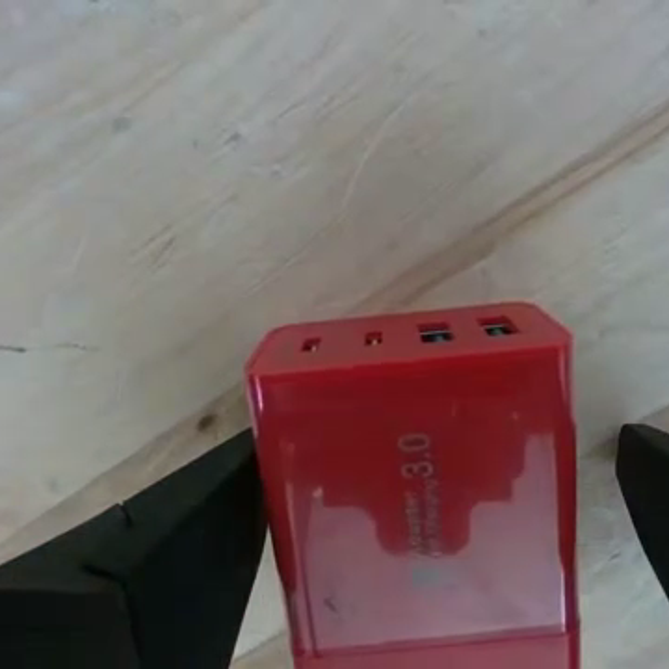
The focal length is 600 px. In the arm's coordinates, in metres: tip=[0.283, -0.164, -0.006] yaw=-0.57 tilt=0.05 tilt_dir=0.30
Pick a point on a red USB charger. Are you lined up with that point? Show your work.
Red USB charger: at (415, 487)
Spot straight below the gripper: (443, 445)
Gap right in the picture: about -0.008 m
Gap up in the picture: about 0.005 m (measured parallel to the ground, though from here the point appears below the landing spot)
Picture right, in the arm's axes = (cos(yaw), sin(yaw)) = (cos(-0.57), sin(-0.57)) = (0.842, -0.540)
Picture up, in the arm's axes = (-sin(yaw), cos(yaw)) = (0.540, 0.842)
Move = gap right * picture right + gap up * picture up = -0.008 * (0.842, -0.540) + 0.005 * (0.540, 0.842) = (-0.004, 0.009) m
Goal = tip + move = (0.283, -0.164) + (-0.004, 0.009) = (0.279, -0.155) m
Length of the move = sqrt((-0.004)^2 + 0.009^2) = 0.010 m
Lined up (within 0.02 m)? 0.010 < 0.02, so yes
